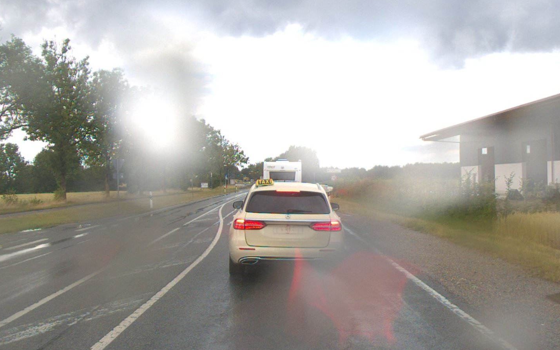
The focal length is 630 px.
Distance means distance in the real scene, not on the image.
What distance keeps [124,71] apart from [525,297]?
59278 millimetres

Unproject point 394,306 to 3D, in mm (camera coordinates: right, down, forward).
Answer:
(1411, 1550, 7796)

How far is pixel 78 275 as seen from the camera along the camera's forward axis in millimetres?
10499

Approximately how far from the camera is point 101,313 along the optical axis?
7.28 meters

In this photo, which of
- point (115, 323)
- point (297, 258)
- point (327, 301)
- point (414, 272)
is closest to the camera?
point (115, 323)

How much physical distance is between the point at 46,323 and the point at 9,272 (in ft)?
15.3

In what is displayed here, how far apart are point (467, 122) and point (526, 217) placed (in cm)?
4562

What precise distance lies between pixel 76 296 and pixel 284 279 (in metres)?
2.88

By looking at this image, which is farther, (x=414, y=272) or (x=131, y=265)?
(x=131, y=265)

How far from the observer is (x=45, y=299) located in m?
8.38

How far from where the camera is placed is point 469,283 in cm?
999

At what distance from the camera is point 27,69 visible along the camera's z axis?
122ft

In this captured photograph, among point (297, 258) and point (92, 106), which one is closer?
point (297, 258)

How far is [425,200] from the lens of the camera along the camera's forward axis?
33.7 meters

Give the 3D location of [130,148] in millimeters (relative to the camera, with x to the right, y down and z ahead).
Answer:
(-14718, -2464, 62583)

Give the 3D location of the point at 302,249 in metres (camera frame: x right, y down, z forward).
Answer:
(0.32, 1.03, 9.17)

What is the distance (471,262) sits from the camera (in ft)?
41.4

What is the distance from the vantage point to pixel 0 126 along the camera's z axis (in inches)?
1516

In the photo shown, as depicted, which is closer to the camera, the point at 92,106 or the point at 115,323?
the point at 115,323

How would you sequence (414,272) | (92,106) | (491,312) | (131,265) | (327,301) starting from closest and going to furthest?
(491,312)
(327,301)
(414,272)
(131,265)
(92,106)

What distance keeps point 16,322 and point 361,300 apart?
438 centimetres

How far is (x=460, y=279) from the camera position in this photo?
10.6 m

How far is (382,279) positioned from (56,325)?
4962 millimetres
